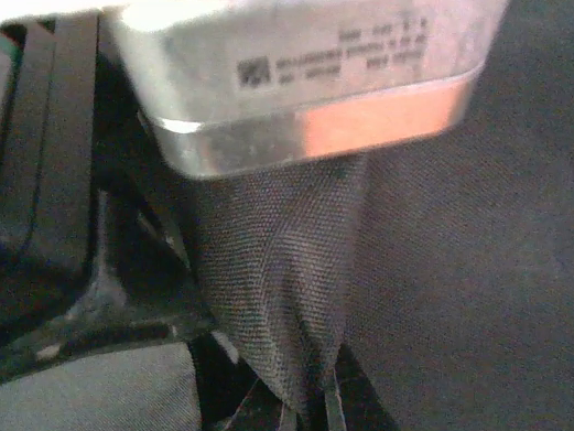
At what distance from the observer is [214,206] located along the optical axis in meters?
0.097

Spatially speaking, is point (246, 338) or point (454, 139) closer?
point (246, 338)

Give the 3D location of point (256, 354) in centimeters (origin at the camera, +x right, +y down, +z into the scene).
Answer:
(-0.5, 2.5, 7.8)

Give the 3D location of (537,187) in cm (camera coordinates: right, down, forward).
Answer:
(10.6, -1.2, 17.8)

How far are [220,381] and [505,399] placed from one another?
4.01 inches

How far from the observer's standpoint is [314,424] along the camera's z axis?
0.074 m

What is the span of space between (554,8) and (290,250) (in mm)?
211

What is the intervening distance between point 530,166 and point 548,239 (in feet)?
0.106

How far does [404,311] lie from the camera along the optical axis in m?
0.158

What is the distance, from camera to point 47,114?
0.064m

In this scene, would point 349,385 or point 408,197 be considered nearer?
point 349,385

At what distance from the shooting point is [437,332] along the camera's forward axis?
6.19 inches

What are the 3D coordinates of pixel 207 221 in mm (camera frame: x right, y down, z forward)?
(-18, 1, 97)

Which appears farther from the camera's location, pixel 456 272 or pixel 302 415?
pixel 456 272

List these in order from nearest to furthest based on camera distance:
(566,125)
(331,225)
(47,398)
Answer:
(331,225) < (47,398) < (566,125)

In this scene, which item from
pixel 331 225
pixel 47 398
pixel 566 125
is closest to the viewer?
pixel 331 225

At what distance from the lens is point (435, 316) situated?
0.159 meters

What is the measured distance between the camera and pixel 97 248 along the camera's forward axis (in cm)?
6.2

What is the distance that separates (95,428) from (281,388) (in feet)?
0.355

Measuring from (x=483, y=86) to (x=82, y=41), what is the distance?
16.8 centimetres

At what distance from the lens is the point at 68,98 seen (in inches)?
2.73

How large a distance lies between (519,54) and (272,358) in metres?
0.193

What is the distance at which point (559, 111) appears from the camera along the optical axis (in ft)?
0.622
